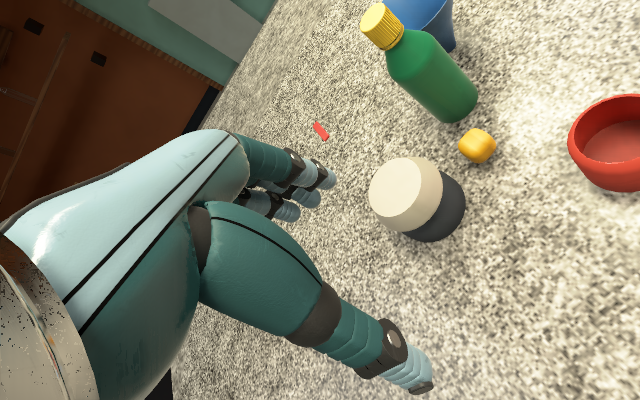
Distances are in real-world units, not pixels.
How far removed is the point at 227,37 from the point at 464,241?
11.983 ft

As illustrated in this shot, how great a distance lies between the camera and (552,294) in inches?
12.72

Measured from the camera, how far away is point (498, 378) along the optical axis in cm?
33.4

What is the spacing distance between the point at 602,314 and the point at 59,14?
4.027 metres

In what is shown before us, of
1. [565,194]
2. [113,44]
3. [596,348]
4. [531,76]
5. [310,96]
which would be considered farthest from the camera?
[113,44]

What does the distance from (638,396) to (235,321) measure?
58.5 centimetres

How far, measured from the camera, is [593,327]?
0.295m

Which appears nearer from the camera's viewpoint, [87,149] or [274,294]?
[274,294]

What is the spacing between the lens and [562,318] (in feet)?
1.025

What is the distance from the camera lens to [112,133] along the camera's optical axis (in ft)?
12.261

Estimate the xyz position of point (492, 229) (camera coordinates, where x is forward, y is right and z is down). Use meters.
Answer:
(0.380, 0.187, 0.032)

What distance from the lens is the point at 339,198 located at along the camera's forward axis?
1.875 feet

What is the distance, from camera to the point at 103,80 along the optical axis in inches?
134.38

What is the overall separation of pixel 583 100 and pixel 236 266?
1.356 ft

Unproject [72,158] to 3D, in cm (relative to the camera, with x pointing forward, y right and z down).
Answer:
(373.3, -263.8, -44.2)

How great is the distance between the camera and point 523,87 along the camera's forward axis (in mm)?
404

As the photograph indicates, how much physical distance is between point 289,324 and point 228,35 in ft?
12.678

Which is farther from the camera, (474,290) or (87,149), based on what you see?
(87,149)

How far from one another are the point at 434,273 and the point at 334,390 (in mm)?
209

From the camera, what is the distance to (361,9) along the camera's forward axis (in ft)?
2.275

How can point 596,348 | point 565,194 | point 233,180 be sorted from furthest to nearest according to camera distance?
point 565,194, point 596,348, point 233,180

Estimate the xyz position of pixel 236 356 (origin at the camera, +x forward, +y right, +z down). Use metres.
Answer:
(0.641, -0.153, 0.287)

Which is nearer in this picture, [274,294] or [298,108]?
[274,294]
